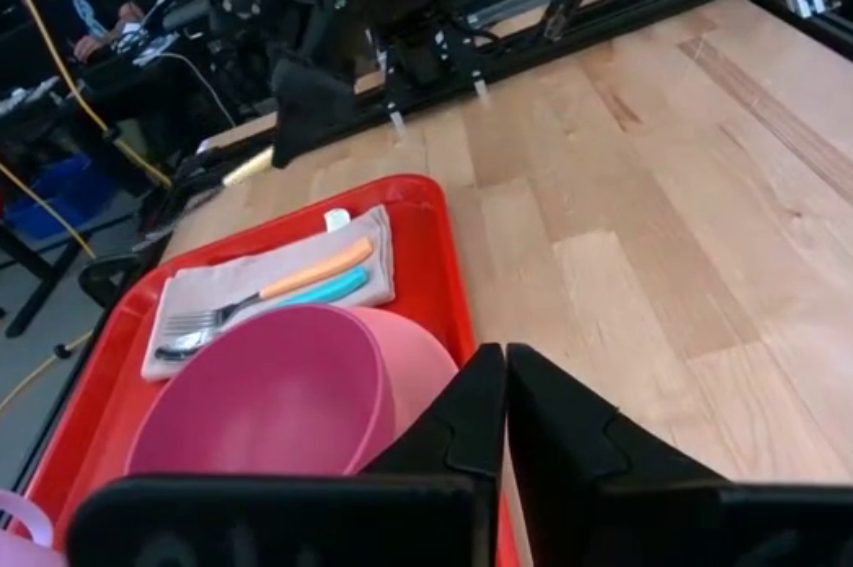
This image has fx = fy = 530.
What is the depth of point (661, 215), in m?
0.39
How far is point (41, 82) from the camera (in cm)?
208.1
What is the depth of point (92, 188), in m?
2.97
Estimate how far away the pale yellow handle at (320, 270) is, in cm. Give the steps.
Actual span ~ 11.2 cm
Edge pixels: (265, 299), (373, 244)
Apparent span = sqrt((373 - 265)**2 + (299 - 244)**2) = 121 px
Depth = focal length * actual span / apparent span = 530 * 11.2 / 121 = 49.1 cm
